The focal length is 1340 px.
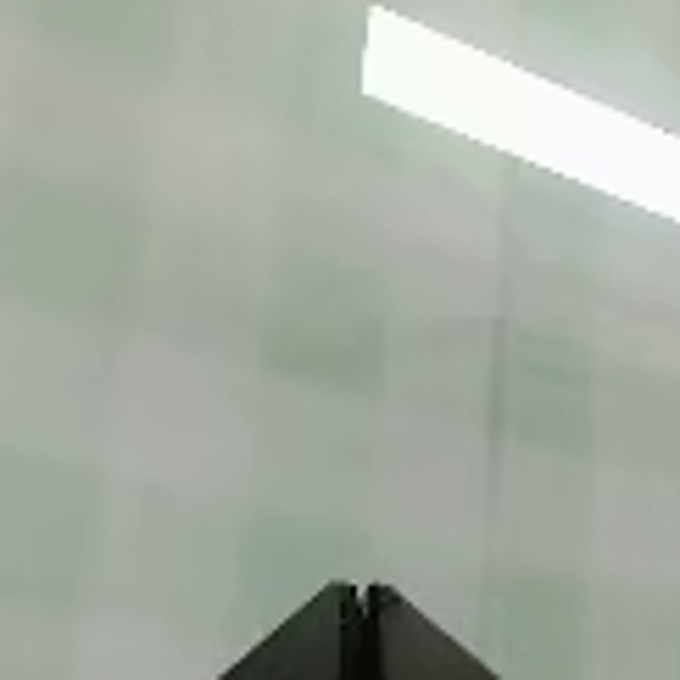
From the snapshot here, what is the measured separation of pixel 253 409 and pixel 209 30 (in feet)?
0.388

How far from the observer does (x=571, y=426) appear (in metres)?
0.426

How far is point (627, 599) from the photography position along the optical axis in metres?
0.414

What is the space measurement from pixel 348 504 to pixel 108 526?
71 millimetres

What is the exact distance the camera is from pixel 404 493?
389 millimetres

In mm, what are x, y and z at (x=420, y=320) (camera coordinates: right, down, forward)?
(25, -6, 412)

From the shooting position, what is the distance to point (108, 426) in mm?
354

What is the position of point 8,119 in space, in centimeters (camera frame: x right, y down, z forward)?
(-8.9, -5.9, 36.9)

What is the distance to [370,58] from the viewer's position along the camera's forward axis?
43.6 centimetres

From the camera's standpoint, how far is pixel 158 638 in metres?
0.341

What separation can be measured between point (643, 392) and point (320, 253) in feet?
0.404

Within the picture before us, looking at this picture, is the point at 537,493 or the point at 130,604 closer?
the point at 130,604

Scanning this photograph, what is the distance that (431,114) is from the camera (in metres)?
0.440

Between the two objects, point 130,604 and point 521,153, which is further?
point 521,153

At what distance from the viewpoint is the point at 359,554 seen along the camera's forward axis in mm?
375

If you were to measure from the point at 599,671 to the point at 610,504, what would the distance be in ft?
0.178

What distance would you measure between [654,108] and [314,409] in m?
0.193

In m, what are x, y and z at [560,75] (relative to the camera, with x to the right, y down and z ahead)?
(0.077, -0.093, 0.474)

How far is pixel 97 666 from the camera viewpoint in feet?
1.087

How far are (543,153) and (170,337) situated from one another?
15.8 cm
